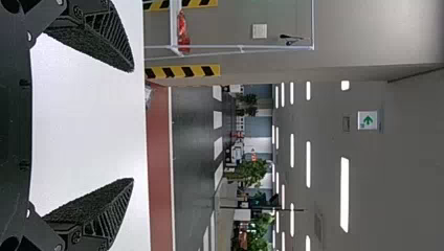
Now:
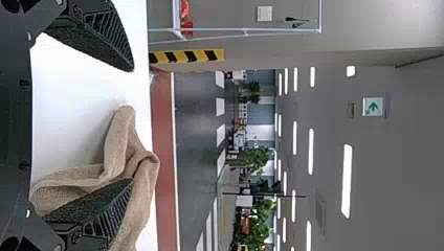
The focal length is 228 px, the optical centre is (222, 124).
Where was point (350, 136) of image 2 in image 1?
[347, 149]
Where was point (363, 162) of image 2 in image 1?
[360, 175]
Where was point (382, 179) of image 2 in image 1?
[380, 192]
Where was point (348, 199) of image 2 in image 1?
[346, 212]
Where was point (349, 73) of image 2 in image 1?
[343, 87]
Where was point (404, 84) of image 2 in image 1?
[397, 98]
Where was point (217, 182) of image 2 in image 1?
[214, 196]
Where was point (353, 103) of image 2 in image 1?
[348, 116]
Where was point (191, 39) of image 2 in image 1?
[187, 55]
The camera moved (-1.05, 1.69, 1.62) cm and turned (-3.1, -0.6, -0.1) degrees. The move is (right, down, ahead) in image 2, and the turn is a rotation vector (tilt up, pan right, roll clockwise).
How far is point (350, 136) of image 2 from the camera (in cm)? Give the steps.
In image 1: (347, 149)
Lens distortion: small
Without the rotation = (347, 149) rotated by (3.1, 0.6, 0.1) degrees = (350, 137)
Shift in y = 137 - 136 = 1 px, too small to triangulate
Depth ≈ 379.4 cm
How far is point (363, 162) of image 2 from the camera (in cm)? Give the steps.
In image 1: (360, 175)
Lens distortion: small
Without the rotation = (360, 175) rotated by (3.1, 0.6, 0.1) degrees = (362, 163)
Shift in x = 362 - 363 = -1 px, too small to triangulate
Depth ≈ 333.5 cm
